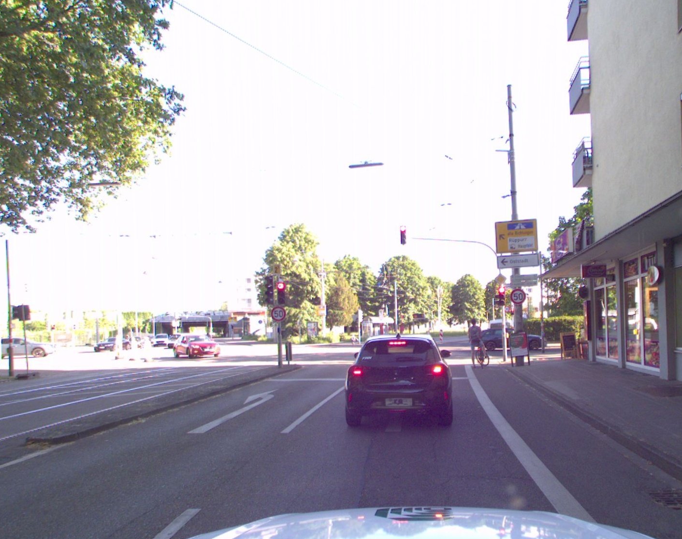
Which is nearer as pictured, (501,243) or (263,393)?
(263,393)

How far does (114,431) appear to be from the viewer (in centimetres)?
753

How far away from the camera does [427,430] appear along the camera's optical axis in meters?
6.63

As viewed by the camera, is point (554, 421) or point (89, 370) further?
point (89, 370)

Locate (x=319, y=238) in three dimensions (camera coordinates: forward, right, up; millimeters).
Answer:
(62664, -2351, 3771)

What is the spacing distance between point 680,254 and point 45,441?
465 inches

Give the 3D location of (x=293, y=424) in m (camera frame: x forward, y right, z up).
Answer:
(7.49, -0.73, -2.47)

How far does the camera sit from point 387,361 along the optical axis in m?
7.11

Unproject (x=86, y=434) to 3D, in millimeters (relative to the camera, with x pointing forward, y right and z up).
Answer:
(7203, -3649, -2408)

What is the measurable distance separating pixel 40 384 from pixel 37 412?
8.05 meters

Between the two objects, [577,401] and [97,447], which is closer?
[97,447]

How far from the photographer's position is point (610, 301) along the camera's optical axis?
46.1ft

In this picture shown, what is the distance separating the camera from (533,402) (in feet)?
28.1

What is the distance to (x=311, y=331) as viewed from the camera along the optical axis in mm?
57156

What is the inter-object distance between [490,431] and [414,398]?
48.1 inches

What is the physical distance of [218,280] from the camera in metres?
63.4

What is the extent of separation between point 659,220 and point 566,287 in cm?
3446

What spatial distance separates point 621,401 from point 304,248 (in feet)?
177

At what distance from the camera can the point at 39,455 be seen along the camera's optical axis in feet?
20.3

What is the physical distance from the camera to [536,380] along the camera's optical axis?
36.9 feet

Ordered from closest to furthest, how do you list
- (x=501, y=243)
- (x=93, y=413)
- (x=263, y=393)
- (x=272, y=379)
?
(x=93, y=413) < (x=263, y=393) < (x=272, y=379) < (x=501, y=243)

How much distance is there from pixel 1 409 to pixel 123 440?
5.48 metres

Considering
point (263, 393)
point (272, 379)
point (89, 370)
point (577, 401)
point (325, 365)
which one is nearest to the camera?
point (577, 401)
